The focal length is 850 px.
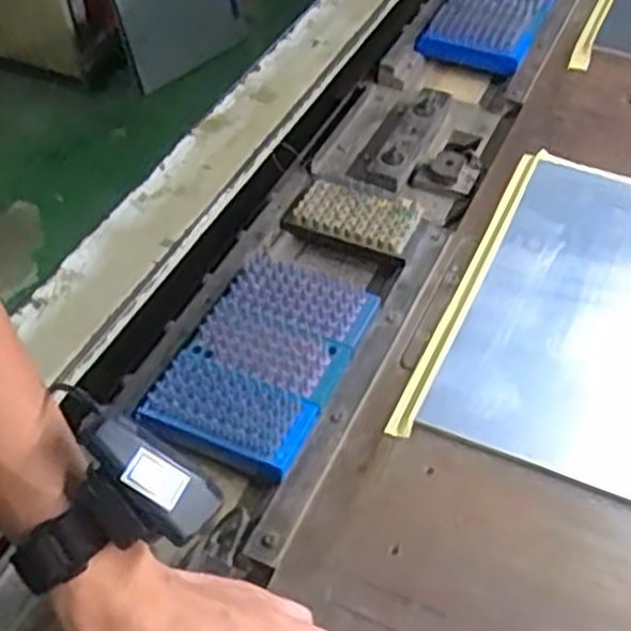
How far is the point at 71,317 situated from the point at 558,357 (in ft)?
1.173

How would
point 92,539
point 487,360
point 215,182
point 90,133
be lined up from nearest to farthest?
1. point 92,539
2. point 487,360
3. point 215,182
4. point 90,133

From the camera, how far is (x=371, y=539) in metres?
0.554

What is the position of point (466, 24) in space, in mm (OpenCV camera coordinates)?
(176, -339, 960)

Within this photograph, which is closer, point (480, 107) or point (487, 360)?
point (487, 360)

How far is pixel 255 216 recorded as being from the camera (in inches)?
29.83

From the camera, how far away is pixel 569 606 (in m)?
0.515

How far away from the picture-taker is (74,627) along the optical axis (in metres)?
0.409

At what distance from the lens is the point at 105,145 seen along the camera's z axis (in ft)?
6.863

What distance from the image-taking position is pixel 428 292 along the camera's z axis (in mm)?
694

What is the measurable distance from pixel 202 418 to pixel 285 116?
313mm

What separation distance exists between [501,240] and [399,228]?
8.8 cm

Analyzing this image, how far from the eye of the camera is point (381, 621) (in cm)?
51.8

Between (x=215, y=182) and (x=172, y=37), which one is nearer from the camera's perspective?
(x=215, y=182)

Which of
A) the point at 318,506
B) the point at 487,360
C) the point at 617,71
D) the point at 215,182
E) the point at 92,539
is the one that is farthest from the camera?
the point at 617,71

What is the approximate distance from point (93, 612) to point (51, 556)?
0.110 feet

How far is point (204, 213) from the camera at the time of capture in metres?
0.678

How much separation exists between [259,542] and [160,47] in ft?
5.809

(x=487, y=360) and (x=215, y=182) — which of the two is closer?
(x=487, y=360)

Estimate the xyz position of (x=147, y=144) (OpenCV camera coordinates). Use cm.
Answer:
(-40.4, -41.3, 206.1)

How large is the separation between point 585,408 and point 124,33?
174.5cm

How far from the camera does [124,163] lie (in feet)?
6.759

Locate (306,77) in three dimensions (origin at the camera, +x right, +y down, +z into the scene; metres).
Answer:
(-0.009, -0.229, 0.807)
